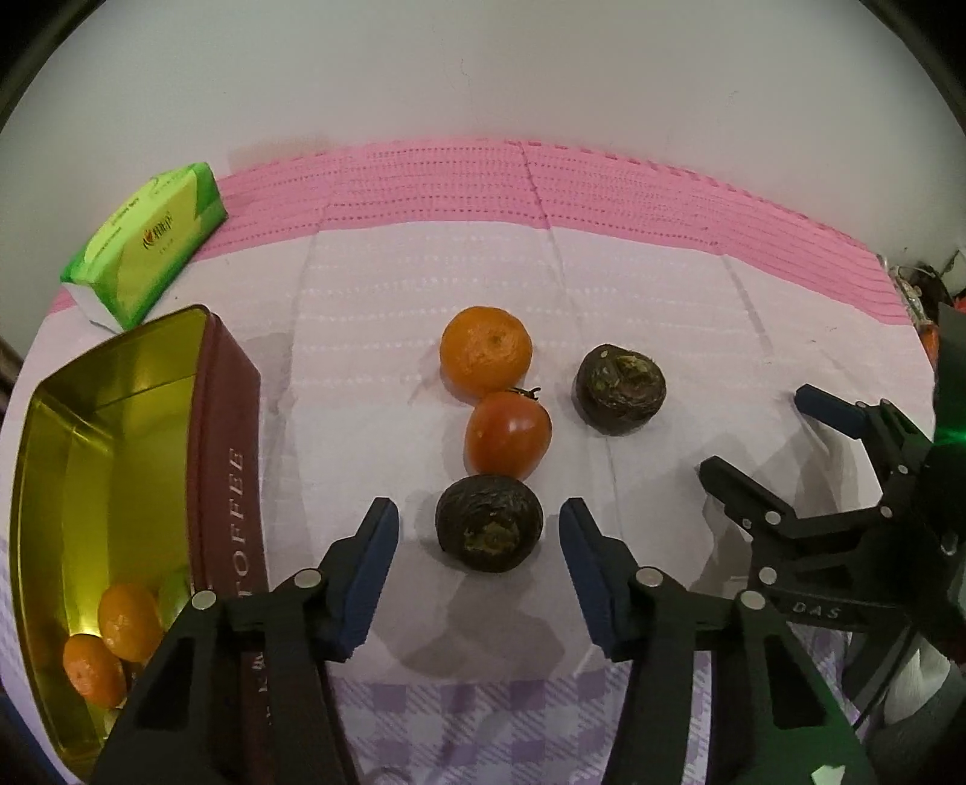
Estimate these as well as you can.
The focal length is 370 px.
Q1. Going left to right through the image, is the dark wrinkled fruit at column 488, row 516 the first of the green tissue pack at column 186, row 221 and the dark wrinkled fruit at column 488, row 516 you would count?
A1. no

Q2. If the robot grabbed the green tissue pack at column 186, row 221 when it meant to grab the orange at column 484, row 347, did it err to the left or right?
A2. left

